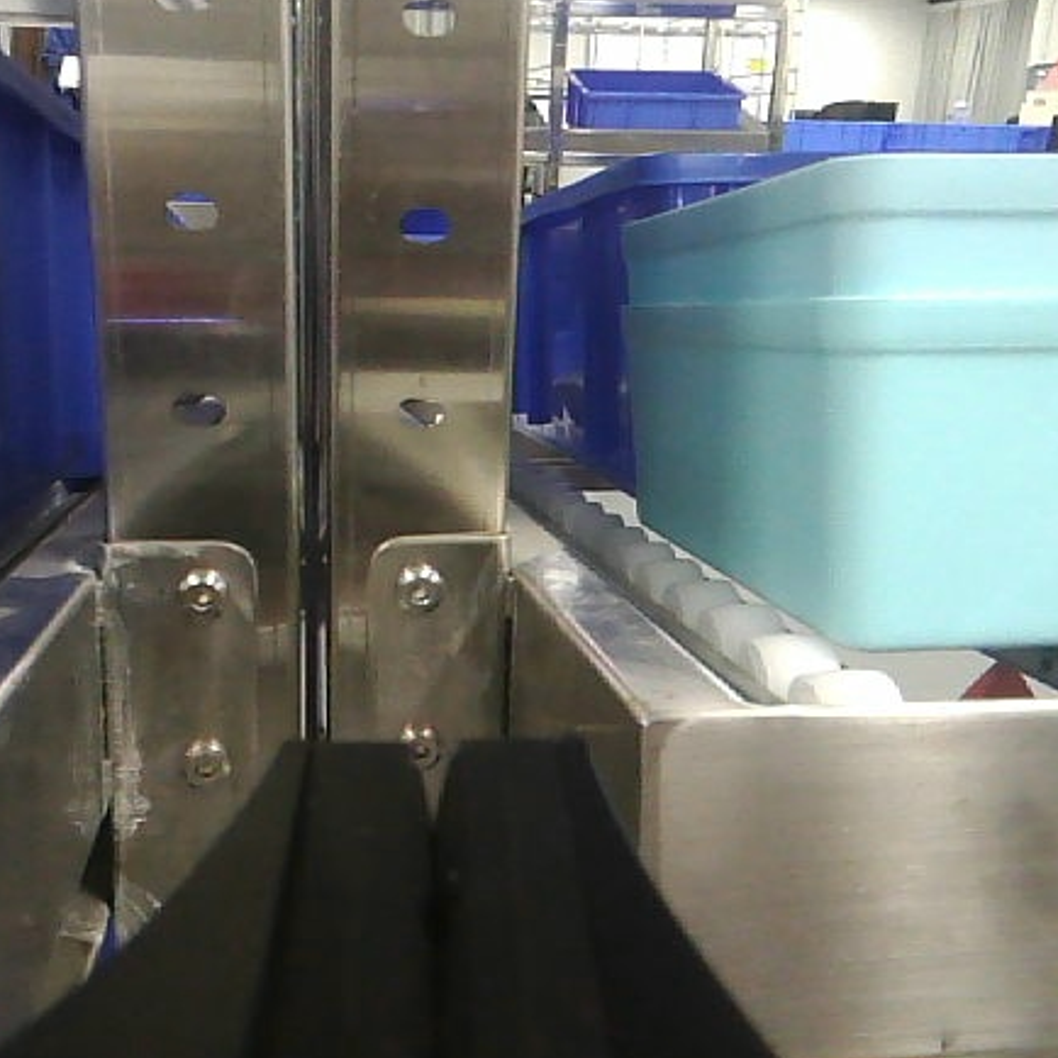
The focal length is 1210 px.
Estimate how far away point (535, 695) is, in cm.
29.6
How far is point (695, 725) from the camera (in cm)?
20.6
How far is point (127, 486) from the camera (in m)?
0.299
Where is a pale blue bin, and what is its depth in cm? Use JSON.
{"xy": [922, 376], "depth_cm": 32.2}
